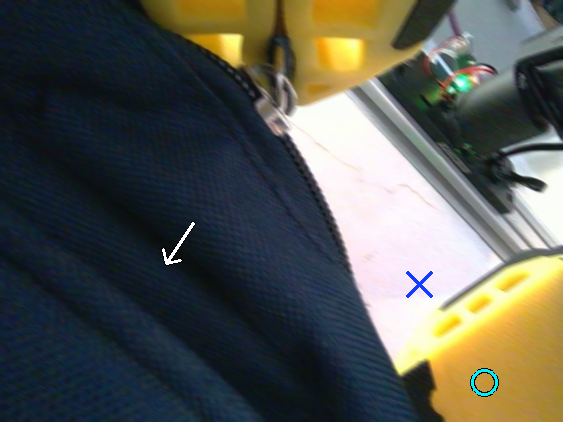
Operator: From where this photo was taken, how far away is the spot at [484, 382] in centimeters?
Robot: Around 9.0 centimetres
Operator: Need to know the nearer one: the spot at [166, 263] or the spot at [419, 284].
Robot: The spot at [166, 263]
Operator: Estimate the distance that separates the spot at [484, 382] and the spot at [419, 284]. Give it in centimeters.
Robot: Around 14.7 centimetres
